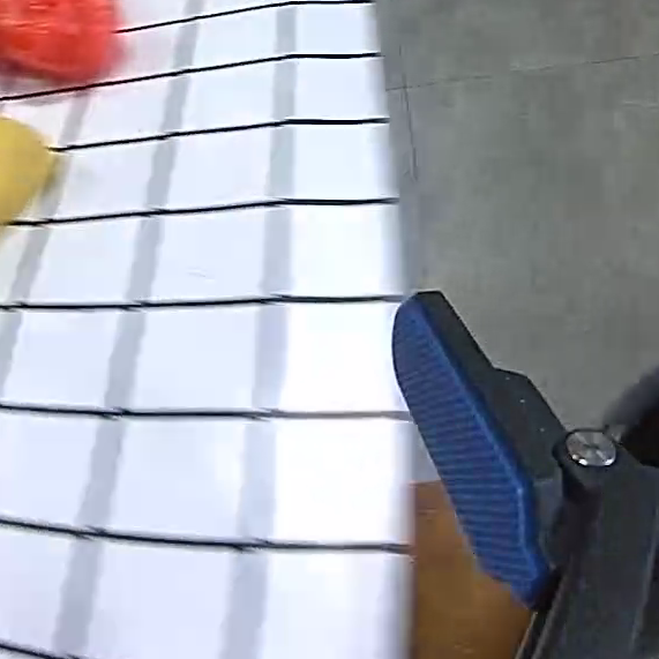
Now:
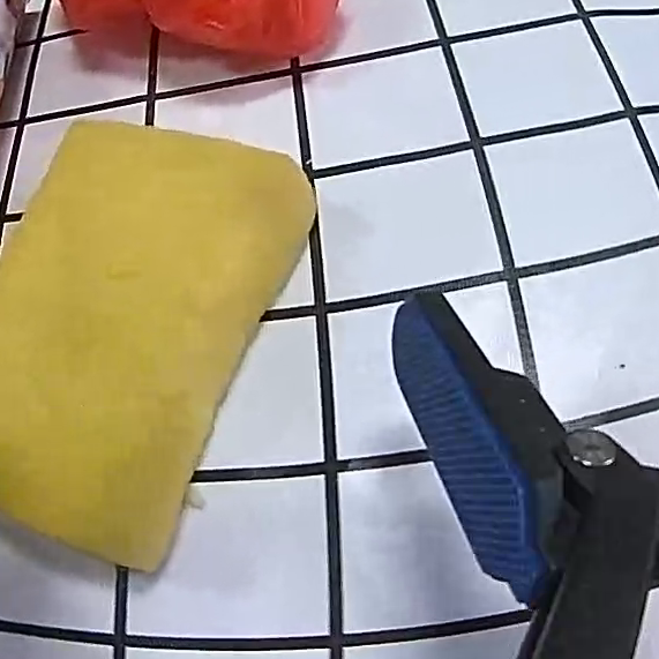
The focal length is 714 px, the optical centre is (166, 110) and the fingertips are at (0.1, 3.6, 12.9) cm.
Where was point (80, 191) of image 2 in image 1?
out of view
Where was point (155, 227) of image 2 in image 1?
out of view
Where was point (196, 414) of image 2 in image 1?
out of view
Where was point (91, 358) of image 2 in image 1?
out of view
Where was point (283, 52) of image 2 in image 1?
[74, 74]
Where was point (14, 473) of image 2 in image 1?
out of view
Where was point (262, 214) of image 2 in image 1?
[16, 167]
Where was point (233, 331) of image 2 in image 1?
out of view
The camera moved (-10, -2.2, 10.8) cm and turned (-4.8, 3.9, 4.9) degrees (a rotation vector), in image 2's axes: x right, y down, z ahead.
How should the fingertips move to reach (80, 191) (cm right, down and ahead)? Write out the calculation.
Match in image 1: out of view, so can't triangulate
Depth by eye ≈ 17.6 cm
Right of the camera = (x - centre x) · depth / focal length = (80 - 166) · 17.6 / 714 = -2.1 cm
Down from the camera = (y - centre y) · depth / focal length = (191 - 110) · 17.6 / 714 = 2.0 cm
From the fingertips = (right, down, depth) - fingertips = (-2.1, 2.0, 17.6) - (0.1, 3.6, 12.9) = (-2.2, -1.6, 4.7) cm
If I closed now, would that point be between the fingertips? no
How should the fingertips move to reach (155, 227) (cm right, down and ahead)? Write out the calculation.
Match in image 1: out of view, so can't triangulate
Depth by eye ≈ 16.3 cm
Right of the camera = (x - centre x) · depth / focal length = (155 - 166) · 16.3 / 714 = -0.3 cm
Down from the camera = (y - centre y) · depth / focal length = (227 - 110) · 16.3 / 714 = 2.7 cm
From the fingertips = (right, down, depth) - fingertips = (-0.3, 2.7, 16.3) - (0.1, 3.6, 12.9) = (-0.4, -0.9, 3.4) cm
If I closed now, would that point be between the fingertips? no
